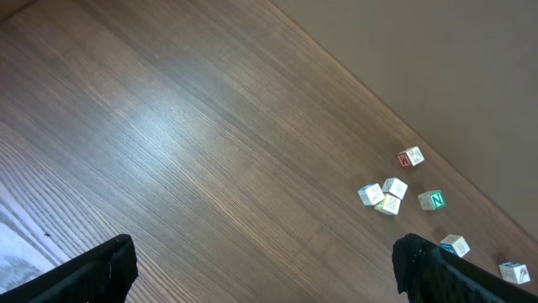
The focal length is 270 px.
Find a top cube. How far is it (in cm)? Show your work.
Location: (409, 156)
Endpoints: (400, 163), (420, 153)
Size in the image = √((420 − 400)² + (163 − 153)²) = 22 px
Real size ≈ 4.2 cm
Depth = focal length × real size ÷ size in the image = 270 × 4.2 ÷ 22 = 51.5 cm
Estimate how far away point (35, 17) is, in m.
0.467
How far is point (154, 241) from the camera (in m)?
0.428
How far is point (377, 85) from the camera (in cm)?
56.1
